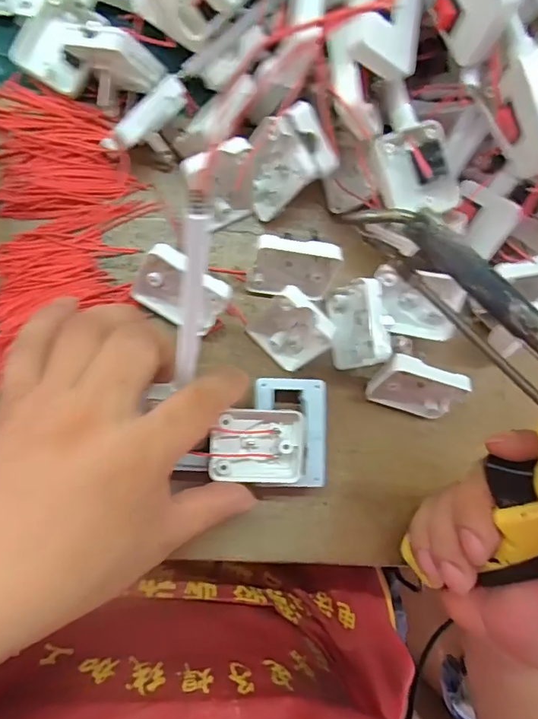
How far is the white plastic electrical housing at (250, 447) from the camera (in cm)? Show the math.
Edge pixels: (208, 447), (304, 447)
True size ≈ 5.1 cm
Apparent size = 304 - 208 = 96 px
Focal length ≈ 480 px
Distance from the camera = focal length · true size / apparent size = 480 · 5.1 / 96 = 25.5 cm
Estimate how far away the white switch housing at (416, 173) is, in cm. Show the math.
Edge pixels: (417, 122), (416, 211)
True size ≈ 4.9 cm
Apparent size = √((417 - 416)² + (211 - 122)²) = 89 px
Distance from the camera = focal length · true size / apparent size = 480 · 4.9 / 89 = 26.4 cm
